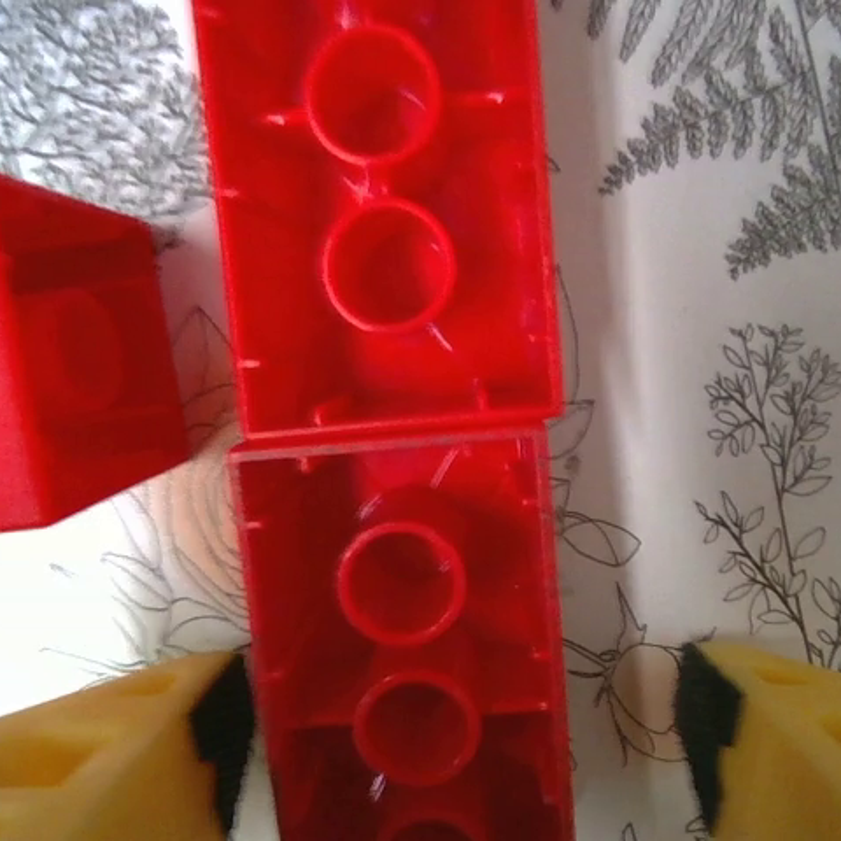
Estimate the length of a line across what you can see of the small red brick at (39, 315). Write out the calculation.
Physical span: about 3.2 cm
Endpoints: (39, 188), (39, 526)
Span in pixels = 526 - 188 = 338 px
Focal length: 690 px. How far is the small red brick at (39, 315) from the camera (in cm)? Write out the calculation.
Distance from the camera = focal length * physical span / span in pixels = 690 * 3.2 / 338 = 6.5 cm
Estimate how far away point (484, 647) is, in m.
0.079
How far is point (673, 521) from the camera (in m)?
0.091
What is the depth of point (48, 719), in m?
0.071
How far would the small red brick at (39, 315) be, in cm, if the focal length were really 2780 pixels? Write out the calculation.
Distance from the camera = focal length * physical span / span in pixels = 2780 * 3.2 / 338 = 26.3 cm
